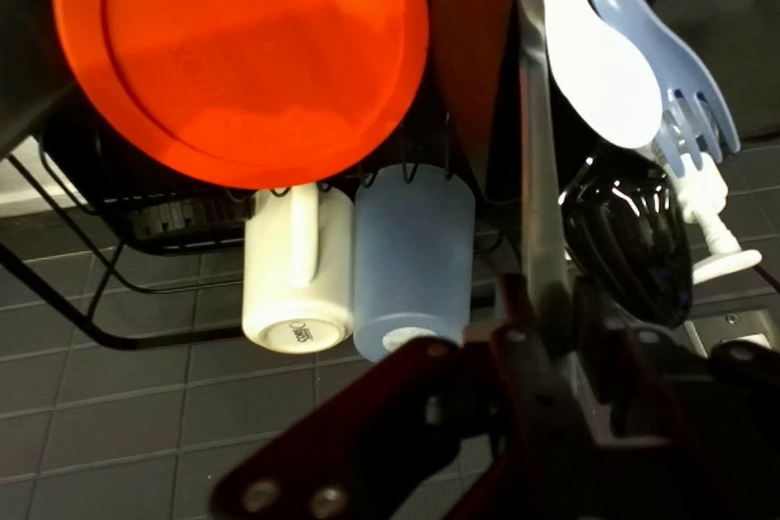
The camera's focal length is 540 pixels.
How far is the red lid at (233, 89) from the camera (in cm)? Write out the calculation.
Physical size ≈ 14.9 cm
Edges: (83, 89), (417, 89)
Apparent size = 417 - 83 = 334 px
Depth = focal length · physical size / apparent size = 540 · 14.9 / 334 = 24.1 cm
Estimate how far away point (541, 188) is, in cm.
16.4
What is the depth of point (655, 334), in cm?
12.7
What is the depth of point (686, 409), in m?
0.094
